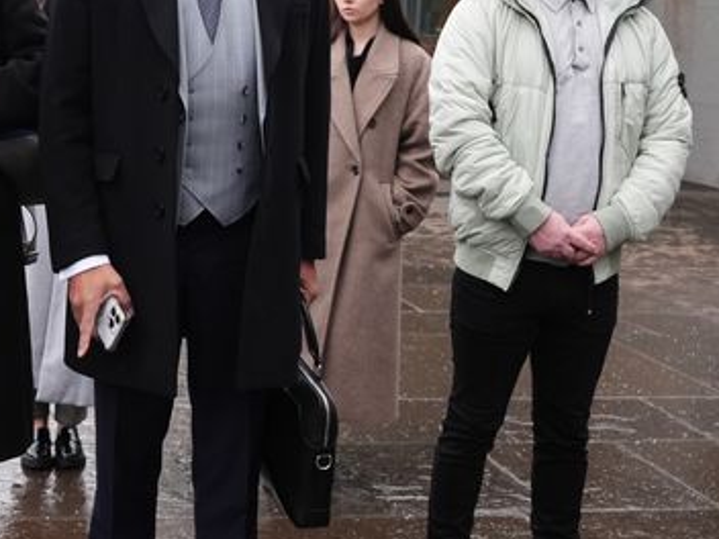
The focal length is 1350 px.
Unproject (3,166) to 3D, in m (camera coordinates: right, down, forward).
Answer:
(-0.83, -0.24, 3.05)

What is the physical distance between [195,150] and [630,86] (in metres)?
1.26

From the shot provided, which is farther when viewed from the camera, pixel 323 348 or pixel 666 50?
pixel 323 348

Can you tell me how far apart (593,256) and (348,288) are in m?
1.57

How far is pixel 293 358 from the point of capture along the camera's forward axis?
10.3 feet

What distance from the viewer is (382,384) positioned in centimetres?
502

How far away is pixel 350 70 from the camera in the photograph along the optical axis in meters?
5.01

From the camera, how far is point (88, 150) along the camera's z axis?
3.06 m

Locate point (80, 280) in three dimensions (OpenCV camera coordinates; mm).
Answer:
(-633, 26, 3011)

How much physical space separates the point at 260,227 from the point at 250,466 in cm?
61

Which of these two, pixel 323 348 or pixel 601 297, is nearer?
pixel 601 297

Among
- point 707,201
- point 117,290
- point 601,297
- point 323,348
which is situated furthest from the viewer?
point 707,201

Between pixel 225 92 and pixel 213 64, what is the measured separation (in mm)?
72

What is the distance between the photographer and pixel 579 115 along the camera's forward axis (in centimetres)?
368

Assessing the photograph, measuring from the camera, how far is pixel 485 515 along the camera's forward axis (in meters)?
4.73

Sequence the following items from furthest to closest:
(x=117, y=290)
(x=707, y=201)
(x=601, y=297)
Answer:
(x=707, y=201), (x=601, y=297), (x=117, y=290)

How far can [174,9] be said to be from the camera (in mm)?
3035

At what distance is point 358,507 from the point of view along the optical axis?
4.74 metres

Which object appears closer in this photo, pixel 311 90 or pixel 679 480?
pixel 311 90

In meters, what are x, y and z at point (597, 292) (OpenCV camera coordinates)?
(0.62, 0.06, 3.73)

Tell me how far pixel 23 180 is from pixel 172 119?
385 mm

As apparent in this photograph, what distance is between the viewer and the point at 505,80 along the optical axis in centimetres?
366

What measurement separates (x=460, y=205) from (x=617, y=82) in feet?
1.71
